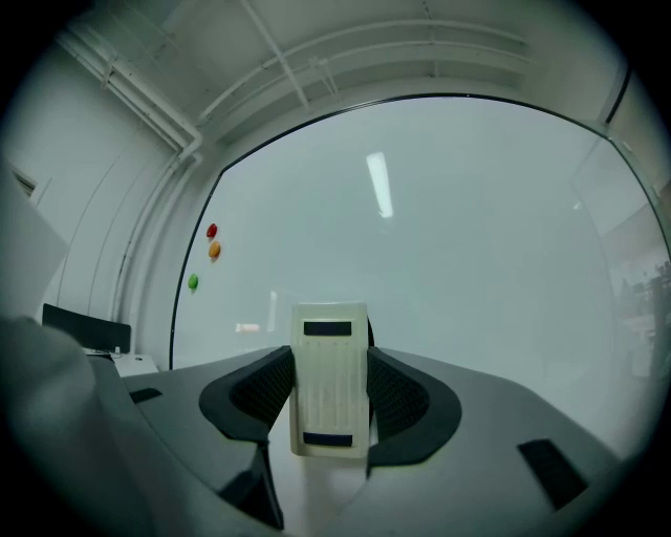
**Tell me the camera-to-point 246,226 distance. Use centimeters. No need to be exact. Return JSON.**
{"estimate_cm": 22}

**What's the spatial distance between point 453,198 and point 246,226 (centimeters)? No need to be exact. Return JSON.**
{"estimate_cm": 27}

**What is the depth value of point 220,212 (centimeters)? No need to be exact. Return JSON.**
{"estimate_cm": 28}

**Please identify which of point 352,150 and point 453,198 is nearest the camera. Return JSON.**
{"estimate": "point 453,198"}

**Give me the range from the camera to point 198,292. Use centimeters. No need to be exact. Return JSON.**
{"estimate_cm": 23}

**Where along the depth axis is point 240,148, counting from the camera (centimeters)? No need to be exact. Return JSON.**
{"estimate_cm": 138}

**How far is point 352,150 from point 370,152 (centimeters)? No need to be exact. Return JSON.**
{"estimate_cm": 3}

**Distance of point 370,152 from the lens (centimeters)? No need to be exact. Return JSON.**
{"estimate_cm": 18}

